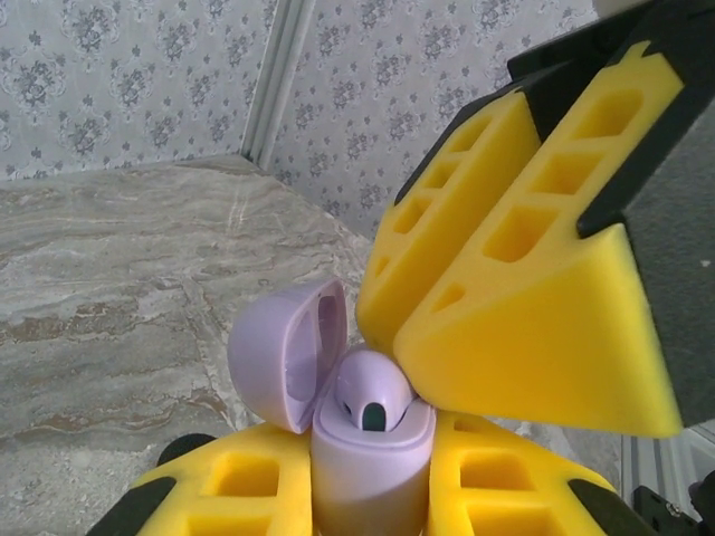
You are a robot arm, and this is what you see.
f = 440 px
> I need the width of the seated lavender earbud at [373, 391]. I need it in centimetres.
1.3 cm
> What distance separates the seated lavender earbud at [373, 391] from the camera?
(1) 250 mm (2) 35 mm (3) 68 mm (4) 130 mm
(3) 68 mm
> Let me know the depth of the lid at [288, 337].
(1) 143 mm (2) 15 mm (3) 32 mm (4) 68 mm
(4) 68 mm
